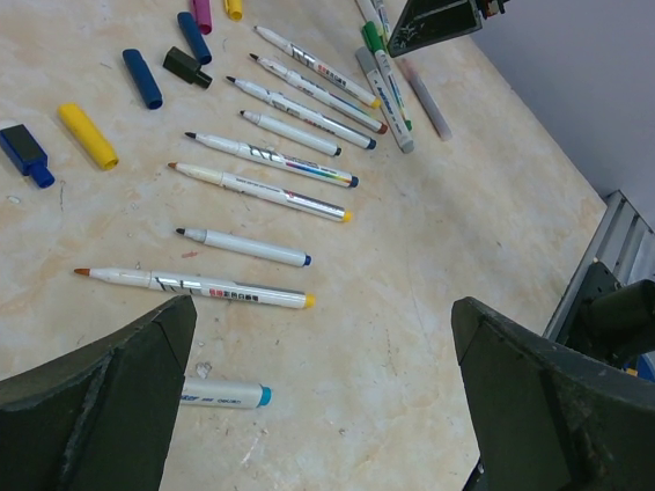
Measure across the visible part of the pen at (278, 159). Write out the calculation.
Actual span ≈ 13.3 cm
Opposite edges: (185, 134), (357, 182)
Span in the image = √((357 − 185)² + (182 − 134)²) = 179 px
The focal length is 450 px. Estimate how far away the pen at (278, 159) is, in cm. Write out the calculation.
Depth = focal length × actual span ÷ span in the image = 450 × 13.3 ÷ 179 = 33.4 cm
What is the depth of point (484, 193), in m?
0.467
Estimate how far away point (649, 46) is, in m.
0.568
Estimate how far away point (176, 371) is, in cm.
13.1
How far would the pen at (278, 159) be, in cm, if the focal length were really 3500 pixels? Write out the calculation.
Depth = focal length × actual span ÷ span in the image = 3500 × 13.3 ÷ 179 = 260.1 cm
